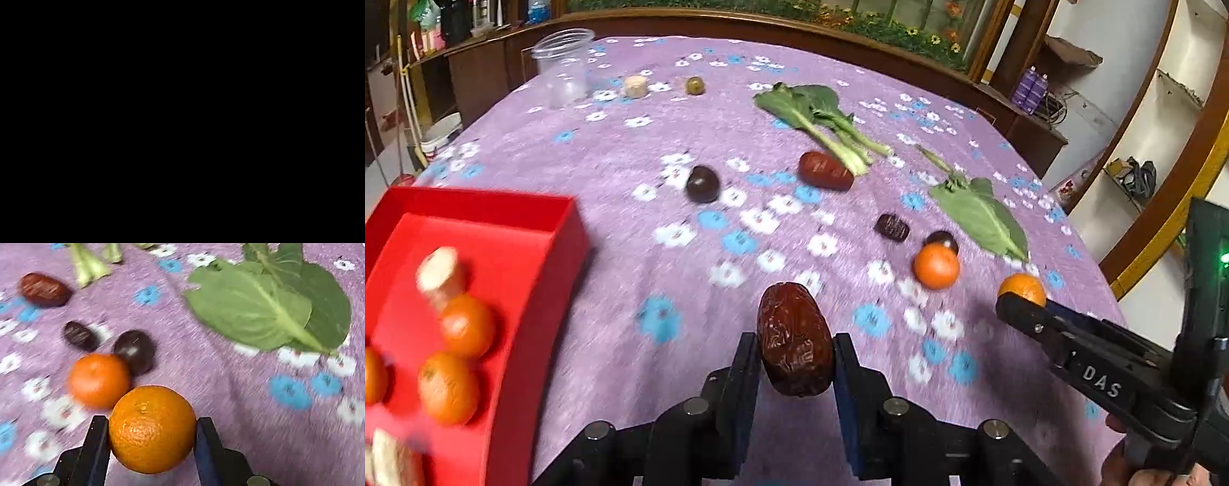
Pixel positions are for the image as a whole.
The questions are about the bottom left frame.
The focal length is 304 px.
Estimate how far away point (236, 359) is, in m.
0.185
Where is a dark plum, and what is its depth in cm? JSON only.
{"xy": [135, 351], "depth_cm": 17.9}
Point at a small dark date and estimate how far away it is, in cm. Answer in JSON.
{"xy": [80, 335], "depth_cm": 20.1}
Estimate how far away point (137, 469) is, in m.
0.106
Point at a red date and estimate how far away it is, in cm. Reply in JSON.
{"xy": [45, 291], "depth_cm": 24.0}
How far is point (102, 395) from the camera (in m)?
0.162
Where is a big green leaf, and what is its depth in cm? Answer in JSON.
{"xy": [272, 301], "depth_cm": 19.5}
